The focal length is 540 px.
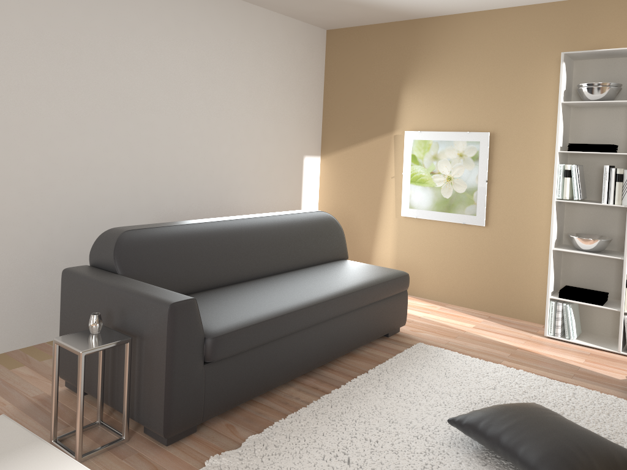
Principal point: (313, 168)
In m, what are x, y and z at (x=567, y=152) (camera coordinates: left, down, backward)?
(-1.88, -0.12, -3.99)

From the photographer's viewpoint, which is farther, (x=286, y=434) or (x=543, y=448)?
(x=286, y=434)

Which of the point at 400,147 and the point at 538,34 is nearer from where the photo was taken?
the point at 538,34

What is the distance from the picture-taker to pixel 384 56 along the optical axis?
531 centimetres

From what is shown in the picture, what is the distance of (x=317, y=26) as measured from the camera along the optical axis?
221 inches

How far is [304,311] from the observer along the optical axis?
118 inches

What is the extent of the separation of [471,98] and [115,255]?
10.8 ft

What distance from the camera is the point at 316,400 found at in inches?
113

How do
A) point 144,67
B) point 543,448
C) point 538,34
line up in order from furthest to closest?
point 538,34
point 144,67
point 543,448

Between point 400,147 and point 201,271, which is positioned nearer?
point 201,271

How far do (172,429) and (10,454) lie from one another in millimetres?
1380

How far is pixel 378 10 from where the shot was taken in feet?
15.9

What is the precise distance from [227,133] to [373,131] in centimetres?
152

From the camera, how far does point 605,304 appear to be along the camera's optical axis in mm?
3921

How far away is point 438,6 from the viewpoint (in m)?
4.64

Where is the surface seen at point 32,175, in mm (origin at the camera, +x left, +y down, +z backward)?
(1772, 48, -3395)

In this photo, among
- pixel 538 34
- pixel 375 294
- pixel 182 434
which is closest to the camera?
pixel 182 434

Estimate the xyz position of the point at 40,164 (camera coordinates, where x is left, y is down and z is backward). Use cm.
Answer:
(174, -2, -343)

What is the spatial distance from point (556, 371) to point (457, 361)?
631 millimetres

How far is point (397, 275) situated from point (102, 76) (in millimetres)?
2507

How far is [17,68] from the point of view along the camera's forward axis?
3.29 m

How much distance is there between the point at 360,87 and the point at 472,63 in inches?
46.3

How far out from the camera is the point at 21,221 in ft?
11.0
